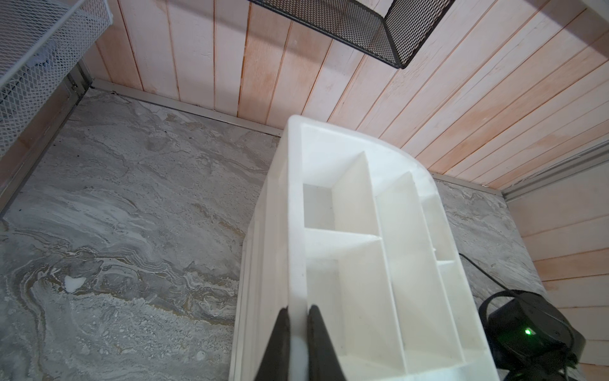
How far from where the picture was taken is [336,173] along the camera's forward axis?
0.695ft

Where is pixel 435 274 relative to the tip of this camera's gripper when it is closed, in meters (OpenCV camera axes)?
(0.114, 0.012, 0.084)

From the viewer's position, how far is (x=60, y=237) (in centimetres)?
27.7

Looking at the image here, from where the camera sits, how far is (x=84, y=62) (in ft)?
1.264

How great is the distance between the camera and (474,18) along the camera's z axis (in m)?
0.334

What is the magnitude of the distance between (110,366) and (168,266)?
111 mm

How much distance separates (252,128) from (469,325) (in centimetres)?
44.2

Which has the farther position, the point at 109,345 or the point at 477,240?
the point at 477,240

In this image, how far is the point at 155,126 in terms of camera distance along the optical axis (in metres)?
0.386

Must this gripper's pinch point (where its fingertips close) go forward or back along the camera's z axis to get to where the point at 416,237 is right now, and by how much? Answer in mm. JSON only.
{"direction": "forward", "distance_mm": 101}

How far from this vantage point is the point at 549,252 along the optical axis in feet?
1.990

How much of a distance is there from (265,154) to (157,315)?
11.71 inches

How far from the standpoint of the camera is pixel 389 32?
274 mm

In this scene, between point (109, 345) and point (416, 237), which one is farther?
point (109, 345)

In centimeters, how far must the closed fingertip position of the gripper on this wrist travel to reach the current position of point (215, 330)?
25.5

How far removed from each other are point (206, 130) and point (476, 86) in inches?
21.28

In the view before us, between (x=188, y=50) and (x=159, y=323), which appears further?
(x=188, y=50)

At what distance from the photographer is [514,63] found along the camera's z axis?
389 mm

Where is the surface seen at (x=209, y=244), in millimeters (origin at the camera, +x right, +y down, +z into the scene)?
(-139, 73, 332)

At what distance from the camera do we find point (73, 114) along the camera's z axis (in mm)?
348

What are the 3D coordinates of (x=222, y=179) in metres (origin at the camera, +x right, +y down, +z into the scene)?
(-0.138, -0.026, 0.384)

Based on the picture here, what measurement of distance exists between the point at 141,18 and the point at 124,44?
0.061 m

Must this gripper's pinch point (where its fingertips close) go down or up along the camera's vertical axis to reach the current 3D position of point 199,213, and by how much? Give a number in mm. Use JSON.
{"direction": "up", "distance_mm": 23}

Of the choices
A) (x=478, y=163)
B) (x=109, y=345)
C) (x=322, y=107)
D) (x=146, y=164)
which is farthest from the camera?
(x=478, y=163)

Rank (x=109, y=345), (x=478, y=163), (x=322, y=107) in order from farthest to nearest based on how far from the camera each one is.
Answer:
(x=478, y=163) → (x=322, y=107) → (x=109, y=345)

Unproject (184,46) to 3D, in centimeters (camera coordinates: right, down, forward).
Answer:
(-19.7, -23.9, 36.6)

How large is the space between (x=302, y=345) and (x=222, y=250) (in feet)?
0.927
